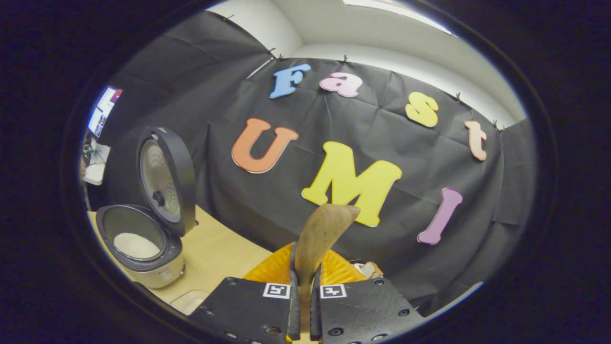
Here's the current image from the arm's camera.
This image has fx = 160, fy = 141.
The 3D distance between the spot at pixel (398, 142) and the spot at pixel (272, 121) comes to 0.64 metres.
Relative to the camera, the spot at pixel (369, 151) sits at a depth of 0.62 metres.
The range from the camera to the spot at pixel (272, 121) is 0.77 metres.
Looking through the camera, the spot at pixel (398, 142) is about 0.59 metres away.
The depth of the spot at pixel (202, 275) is 0.32 metres.
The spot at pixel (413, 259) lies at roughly 0.52 metres from the camera.
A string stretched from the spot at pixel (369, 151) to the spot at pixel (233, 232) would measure 0.77 metres.
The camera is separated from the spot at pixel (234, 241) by 0.63 metres.
